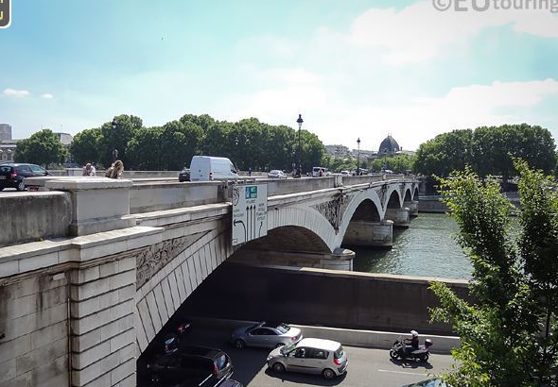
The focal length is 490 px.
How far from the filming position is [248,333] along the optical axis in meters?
18.9

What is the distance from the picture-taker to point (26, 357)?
6.44 m

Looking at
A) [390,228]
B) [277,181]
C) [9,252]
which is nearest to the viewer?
[9,252]

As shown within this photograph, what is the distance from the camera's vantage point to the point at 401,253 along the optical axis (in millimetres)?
46411

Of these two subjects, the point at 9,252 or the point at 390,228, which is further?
the point at 390,228

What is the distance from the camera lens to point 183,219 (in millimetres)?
11441

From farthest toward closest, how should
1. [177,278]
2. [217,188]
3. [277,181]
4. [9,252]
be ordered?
[277,181]
[217,188]
[177,278]
[9,252]

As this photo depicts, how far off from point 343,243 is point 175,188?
4287cm

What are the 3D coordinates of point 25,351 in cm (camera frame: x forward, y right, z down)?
(641, -338, 211)

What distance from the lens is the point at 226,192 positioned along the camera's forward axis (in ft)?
49.3

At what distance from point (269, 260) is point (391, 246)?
2588cm

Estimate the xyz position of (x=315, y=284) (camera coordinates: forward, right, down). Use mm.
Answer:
(22291, 1664, 4183)

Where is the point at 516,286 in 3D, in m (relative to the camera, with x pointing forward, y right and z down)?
(7.65, 3.71, 1.46)

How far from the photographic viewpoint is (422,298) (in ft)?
68.0

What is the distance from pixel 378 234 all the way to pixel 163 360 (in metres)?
38.7

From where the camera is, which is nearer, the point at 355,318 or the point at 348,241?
the point at 355,318

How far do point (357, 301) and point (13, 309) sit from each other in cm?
1728

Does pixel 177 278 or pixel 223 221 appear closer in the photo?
pixel 177 278

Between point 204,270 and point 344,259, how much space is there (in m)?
18.6

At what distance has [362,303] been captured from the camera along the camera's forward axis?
21.6 m

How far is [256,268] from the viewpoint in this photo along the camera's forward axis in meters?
23.4

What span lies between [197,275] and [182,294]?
1.10 meters

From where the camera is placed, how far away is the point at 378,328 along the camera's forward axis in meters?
21.3
